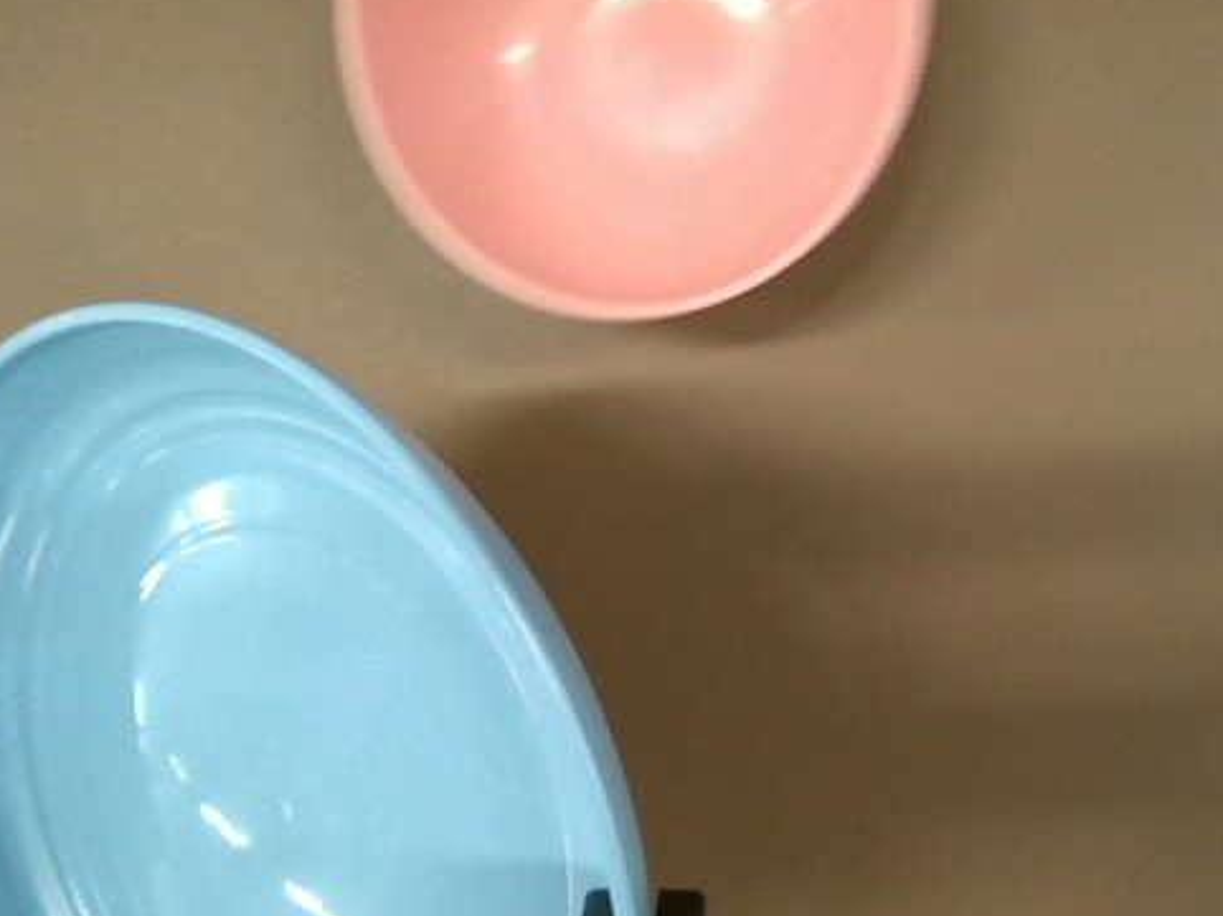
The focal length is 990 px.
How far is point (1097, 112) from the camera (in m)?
0.263
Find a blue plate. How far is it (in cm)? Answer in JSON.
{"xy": [265, 775], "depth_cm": 20.8}
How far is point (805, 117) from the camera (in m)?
0.249
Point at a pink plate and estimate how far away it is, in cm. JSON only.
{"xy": [615, 148], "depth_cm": 26.6}
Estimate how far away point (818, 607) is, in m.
0.302
